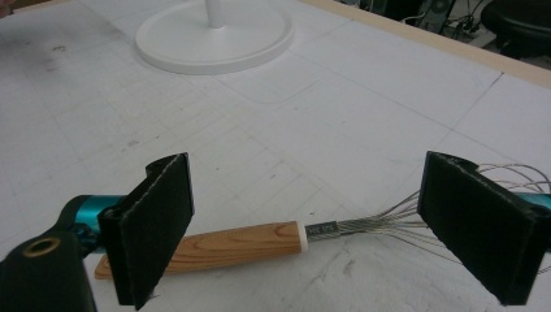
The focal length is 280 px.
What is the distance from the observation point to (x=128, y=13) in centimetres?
44.0

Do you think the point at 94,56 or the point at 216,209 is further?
the point at 94,56

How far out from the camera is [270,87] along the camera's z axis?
0.288 meters

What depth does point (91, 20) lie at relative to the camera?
16.83 inches

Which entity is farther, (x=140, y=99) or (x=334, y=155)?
(x=140, y=99)

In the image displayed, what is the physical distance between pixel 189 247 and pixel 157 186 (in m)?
0.092

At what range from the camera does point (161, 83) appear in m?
0.300

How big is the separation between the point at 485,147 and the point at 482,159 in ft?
0.048

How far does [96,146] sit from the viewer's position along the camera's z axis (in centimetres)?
23.7

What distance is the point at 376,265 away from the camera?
0.523 feet

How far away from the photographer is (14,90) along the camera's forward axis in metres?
0.301

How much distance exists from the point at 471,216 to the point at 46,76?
1.352ft

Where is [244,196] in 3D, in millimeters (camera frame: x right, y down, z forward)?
(-21, 29, 196)

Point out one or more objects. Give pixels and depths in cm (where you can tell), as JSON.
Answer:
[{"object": "wires", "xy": [391, 221]}, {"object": "handle", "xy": [239, 246], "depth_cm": 15.6}]

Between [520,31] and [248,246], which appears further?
[520,31]

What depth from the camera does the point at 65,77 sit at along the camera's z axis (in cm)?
31.5

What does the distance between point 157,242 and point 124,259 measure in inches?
0.48

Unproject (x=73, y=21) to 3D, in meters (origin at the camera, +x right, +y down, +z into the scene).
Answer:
(-0.306, -0.203, 0.424)
